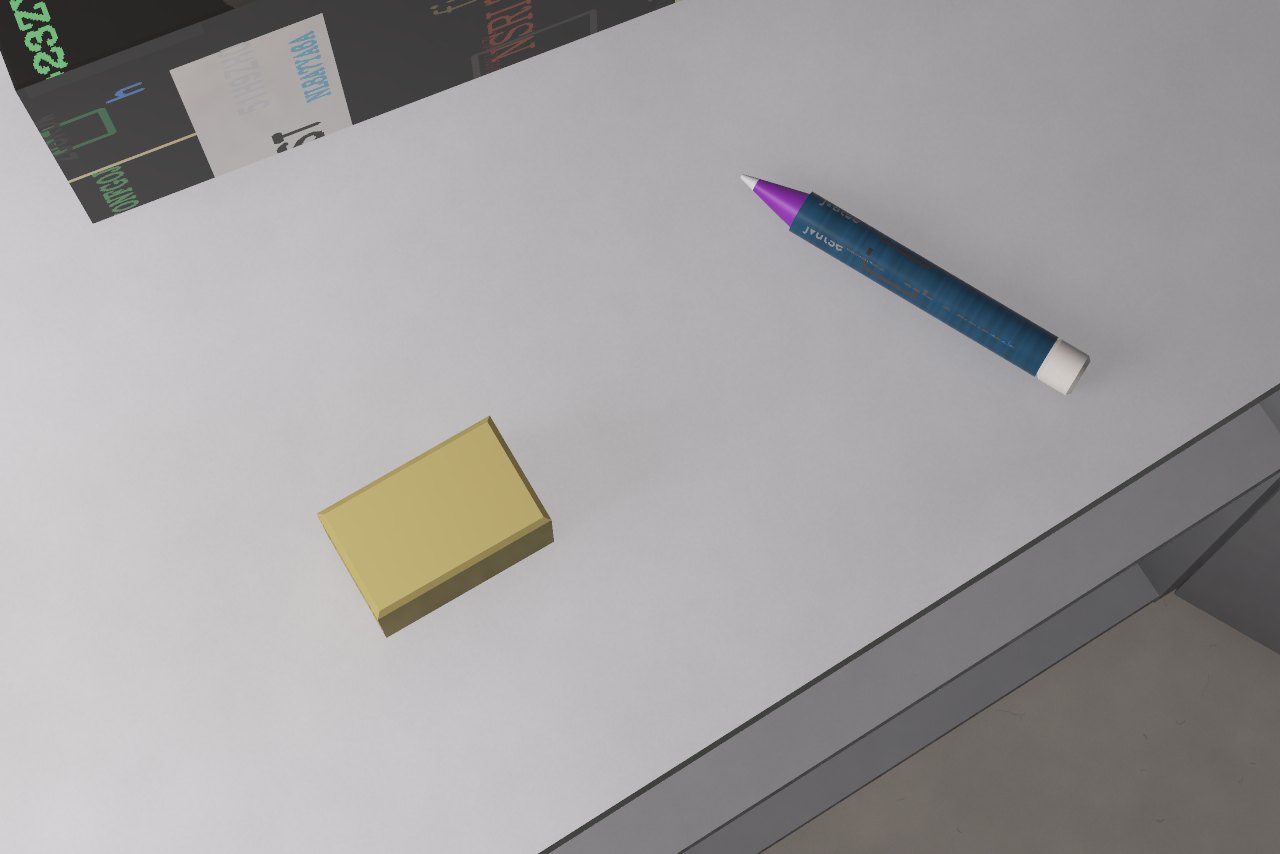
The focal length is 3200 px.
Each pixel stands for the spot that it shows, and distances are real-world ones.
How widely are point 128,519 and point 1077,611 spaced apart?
24.29 inches

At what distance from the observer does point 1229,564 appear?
47.59 inches

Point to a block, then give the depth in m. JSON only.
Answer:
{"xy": [438, 526], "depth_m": 0.713}

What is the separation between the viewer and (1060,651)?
1.279 meters

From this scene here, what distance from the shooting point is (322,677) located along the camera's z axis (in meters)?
0.735

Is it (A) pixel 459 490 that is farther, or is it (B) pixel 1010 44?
(B) pixel 1010 44

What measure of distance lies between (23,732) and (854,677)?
34.5cm

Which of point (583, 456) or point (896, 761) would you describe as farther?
point (896, 761)

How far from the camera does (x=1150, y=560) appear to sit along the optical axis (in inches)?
49.81

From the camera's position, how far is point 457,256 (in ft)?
2.482

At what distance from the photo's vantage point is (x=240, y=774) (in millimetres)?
730

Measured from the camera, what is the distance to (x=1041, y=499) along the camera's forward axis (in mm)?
745

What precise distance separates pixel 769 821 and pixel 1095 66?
1.821 ft

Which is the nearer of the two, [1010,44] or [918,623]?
[1010,44]

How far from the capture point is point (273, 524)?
0.742m

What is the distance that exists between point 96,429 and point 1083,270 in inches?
9.26

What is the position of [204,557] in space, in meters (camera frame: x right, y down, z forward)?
(-0.101, 0.030, 0.741)

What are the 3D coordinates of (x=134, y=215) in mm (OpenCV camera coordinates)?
(-120, -50, 758)
